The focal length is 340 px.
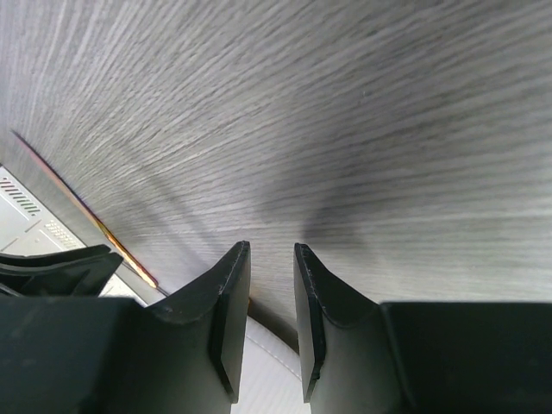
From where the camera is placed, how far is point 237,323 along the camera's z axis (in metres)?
0.101

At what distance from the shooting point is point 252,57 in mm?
96

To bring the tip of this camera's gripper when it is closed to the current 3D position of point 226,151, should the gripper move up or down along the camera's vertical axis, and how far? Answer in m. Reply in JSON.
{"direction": "up", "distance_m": 0.040}

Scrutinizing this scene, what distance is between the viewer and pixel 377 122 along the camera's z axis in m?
0.089

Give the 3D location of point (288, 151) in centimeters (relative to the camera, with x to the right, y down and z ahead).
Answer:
(0.4, -1.9, 11.5)

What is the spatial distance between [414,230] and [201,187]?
103 mm

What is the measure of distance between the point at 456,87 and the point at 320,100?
3.4 centimetres

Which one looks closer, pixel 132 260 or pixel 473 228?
pixel 473 228

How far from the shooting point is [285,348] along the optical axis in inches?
9.63

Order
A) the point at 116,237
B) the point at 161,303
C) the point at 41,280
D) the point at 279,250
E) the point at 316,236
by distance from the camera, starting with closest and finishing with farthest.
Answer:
the point at 161,303 → the point at 316,236 → the point at 279,250 → the point at 41,280 → the point at 116,237

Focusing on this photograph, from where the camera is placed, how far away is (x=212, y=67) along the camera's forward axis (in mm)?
107

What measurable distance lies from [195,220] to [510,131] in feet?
0.549

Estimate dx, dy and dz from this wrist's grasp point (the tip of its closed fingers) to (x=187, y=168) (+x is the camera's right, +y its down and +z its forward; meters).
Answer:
(-0.041, -0.036, 0.014)

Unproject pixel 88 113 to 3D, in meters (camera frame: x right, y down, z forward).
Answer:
(-0.102, -0.050, 0.180)

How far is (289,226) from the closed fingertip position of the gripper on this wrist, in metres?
0.012

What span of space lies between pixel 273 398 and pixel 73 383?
0.231m

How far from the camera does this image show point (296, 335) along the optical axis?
0.855 feet

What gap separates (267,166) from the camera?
128 millimetres

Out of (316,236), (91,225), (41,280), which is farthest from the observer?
(91,225)

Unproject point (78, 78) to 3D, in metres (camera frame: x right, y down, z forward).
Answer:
(-0.095, -0.061, 0.159)

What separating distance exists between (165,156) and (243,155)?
0.056 m

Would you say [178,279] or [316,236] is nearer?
[316,236]

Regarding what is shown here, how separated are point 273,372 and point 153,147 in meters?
0.169

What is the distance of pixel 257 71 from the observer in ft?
0.321

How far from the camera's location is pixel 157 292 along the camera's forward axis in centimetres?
46.4

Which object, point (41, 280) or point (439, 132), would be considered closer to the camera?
point (439, 132)

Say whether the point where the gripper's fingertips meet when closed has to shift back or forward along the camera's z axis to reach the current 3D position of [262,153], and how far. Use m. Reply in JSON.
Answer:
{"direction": "back", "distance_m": 0.025}
